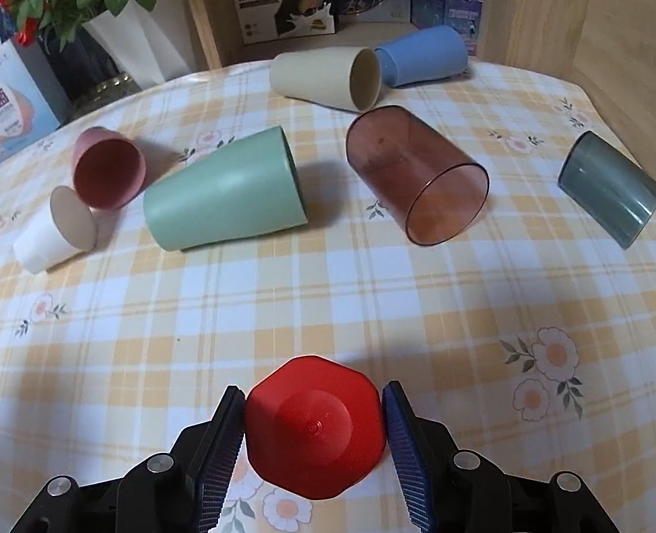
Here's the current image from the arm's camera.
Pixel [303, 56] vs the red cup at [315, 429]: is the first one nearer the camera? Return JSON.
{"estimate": false}
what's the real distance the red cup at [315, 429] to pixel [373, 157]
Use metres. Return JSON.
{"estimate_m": 0.188}
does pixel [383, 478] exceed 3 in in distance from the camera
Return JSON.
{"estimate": true}
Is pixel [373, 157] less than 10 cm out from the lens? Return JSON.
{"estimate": false}
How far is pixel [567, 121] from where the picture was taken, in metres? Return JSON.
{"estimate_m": 0.356}
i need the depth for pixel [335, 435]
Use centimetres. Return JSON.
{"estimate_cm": 9.9}
